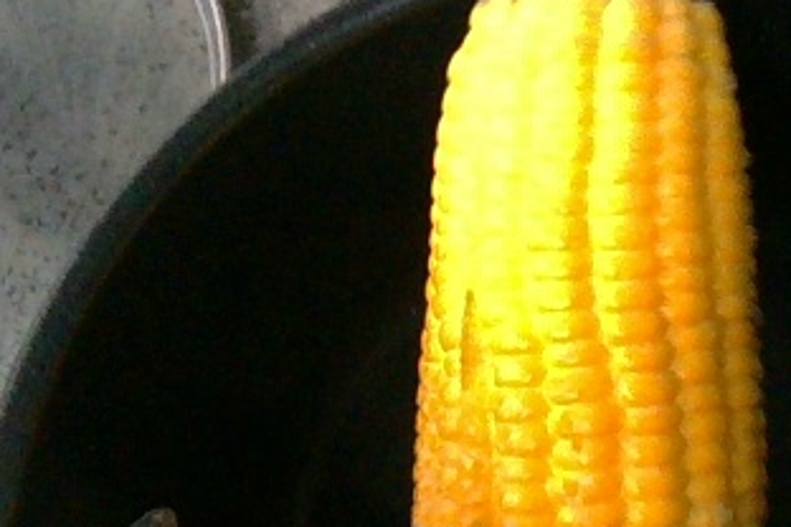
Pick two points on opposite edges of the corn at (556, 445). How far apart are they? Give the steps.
Real size ≈ 4.7 cm
Opposite edges: (417, 445), (761, 445)
Size in the image = 761 - 417 = 344 px
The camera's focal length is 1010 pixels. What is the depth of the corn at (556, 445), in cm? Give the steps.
Distance from the camera = focal length × real size / size in the image = 1010 × 4.7 / 344 = 13.8 cm
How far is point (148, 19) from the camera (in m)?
0.260
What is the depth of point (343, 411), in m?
0.200
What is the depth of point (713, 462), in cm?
13.1
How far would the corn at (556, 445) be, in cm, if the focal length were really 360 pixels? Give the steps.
Distance from the camera = focal length × real size / size in the image = 360 × 4.7 / 344 = 4.9 cm
